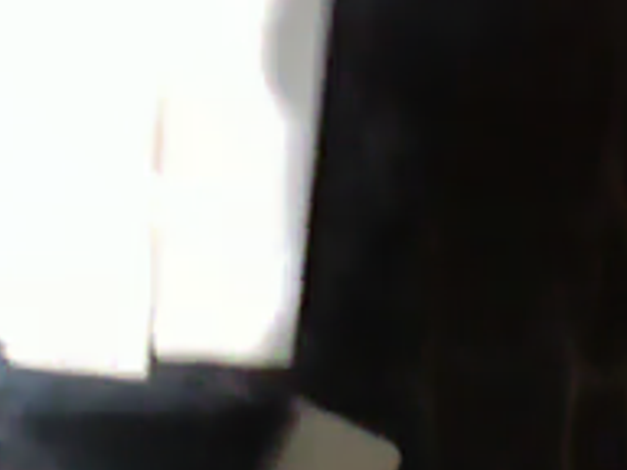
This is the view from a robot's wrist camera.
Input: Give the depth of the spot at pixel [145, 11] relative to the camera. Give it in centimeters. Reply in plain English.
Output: From where the picture was taken, the spot at pixel [145, 11] is about 24.4 cm away.
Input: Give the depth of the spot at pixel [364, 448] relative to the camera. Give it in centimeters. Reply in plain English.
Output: From where the picture was taken, the spot at pixel [364, 448] is about 33.4 cm away.
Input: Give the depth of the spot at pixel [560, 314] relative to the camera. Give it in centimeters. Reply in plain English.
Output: From where the picture was taken, the spot at pixel [560, 314] is about 33.9 cm away.
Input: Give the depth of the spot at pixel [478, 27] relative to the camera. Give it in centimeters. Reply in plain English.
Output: From where the picture was taken, the spot at pixel [478, 27] is about 32.9 cm away.
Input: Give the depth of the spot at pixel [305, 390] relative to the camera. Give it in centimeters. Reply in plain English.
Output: From where the picture was taken, the spot at pixel [305, 390] is about 33.0 cm away.
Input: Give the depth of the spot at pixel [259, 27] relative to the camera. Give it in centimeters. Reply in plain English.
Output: From where the picture was taken, the spot at pixel [259, 27] is about 24.7 cm away.
